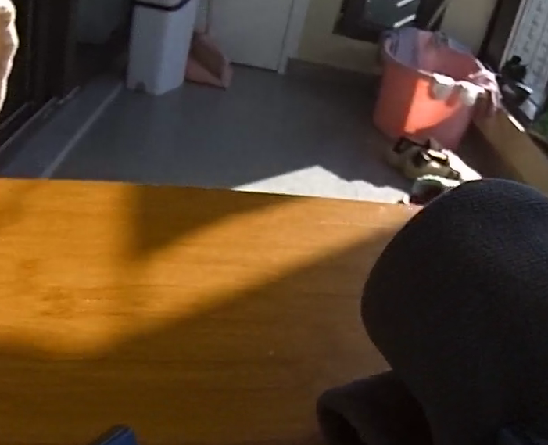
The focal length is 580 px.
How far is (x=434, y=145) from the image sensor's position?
5.955ft

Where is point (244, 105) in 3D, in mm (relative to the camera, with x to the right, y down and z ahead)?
(-109, -421, 2085)

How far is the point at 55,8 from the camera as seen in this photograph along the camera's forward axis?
1505mm

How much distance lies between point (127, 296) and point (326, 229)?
12.7 cm

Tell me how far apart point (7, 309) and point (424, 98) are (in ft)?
6.141

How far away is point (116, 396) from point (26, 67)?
1.600m

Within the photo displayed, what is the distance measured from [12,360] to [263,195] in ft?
0.601

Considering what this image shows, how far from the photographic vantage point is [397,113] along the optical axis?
201.9 cm

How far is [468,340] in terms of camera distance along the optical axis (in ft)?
0.485

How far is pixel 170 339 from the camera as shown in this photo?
0.229 m

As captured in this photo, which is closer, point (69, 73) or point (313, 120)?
point (69, 73)

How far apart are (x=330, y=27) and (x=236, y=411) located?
246.9cm

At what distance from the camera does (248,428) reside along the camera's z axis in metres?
0.198

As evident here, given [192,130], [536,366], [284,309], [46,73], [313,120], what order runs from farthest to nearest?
[313,120] > [192,130] > [46,73] > [284,309] > [536,366]

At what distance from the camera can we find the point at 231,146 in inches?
69.52

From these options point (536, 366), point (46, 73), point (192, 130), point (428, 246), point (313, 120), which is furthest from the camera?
point (313, 120)

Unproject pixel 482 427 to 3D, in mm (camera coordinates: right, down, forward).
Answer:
(52, 50, 132)

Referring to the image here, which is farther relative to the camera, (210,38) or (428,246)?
(210,38)

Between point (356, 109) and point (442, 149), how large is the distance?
21.19 inches

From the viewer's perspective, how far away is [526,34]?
2.256 metres

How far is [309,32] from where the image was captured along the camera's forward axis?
248.1 centimetres

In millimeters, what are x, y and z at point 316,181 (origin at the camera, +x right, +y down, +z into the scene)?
(119, -119, 1662)
